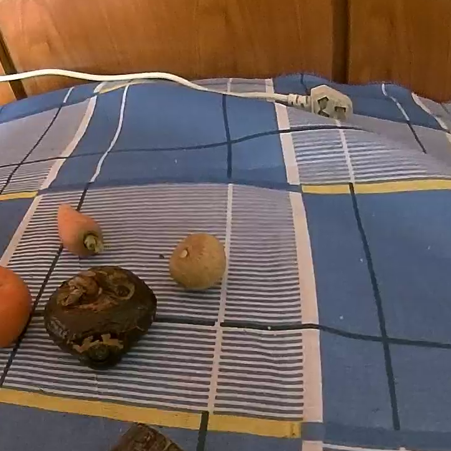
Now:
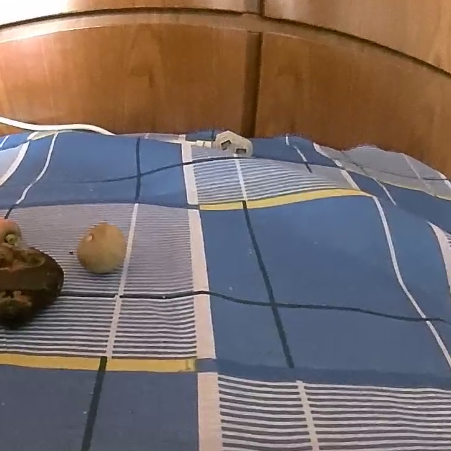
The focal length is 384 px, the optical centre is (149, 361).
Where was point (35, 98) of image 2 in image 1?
[97, 45]
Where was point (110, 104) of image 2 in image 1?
[182, 46]
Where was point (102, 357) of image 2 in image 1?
[203, 412]
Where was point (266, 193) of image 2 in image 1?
[375, 175]
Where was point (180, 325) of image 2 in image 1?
[287, 371]
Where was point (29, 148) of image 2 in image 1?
[98, 104]
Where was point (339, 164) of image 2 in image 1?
[443, 125]
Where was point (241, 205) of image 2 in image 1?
[347, 188]
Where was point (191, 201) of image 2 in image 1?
[291, 180]
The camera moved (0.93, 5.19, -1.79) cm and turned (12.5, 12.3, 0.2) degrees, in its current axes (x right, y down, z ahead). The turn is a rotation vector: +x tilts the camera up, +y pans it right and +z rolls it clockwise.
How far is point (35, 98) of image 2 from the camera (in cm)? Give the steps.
Match in image 1: (97, 45)
Lens distortion: too large to triangulate
Estimated depth ≈ 38.3 cm
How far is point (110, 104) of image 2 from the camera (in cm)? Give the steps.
Match in image 1: (182, 46)
Lens distortion: too large to triangulate
Estimated depth ≈ 39.0 cm
